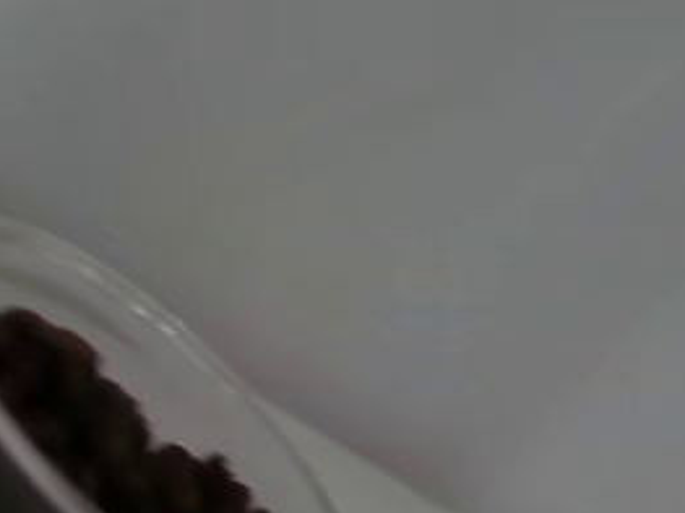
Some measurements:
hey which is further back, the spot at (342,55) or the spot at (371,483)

the spot at (371,483)

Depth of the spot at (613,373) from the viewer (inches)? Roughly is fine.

24 inches

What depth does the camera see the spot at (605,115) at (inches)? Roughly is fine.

21 inches

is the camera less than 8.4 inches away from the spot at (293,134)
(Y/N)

N

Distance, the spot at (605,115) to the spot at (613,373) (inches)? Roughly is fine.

4 inches

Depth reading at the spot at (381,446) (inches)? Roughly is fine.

23 inches

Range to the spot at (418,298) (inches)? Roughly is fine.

22 inches

